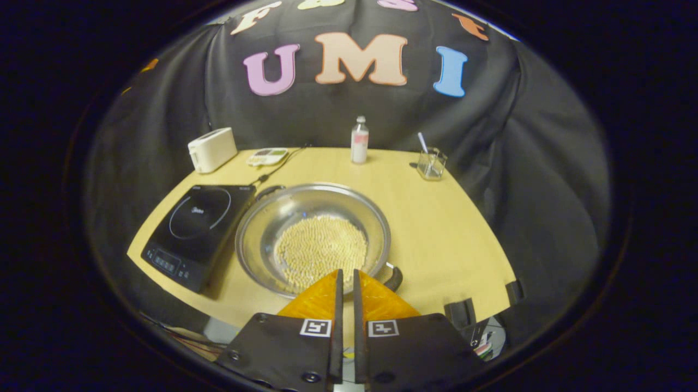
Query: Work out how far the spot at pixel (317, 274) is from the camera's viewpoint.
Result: 28.0 cm
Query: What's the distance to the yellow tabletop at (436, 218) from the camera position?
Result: 42.0 cm
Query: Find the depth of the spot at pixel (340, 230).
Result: 36.6 cm
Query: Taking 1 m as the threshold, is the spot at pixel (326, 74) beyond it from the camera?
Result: no
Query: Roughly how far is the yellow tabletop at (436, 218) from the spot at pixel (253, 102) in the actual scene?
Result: 92.0 cm
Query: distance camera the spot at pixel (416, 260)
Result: 31.6 cm
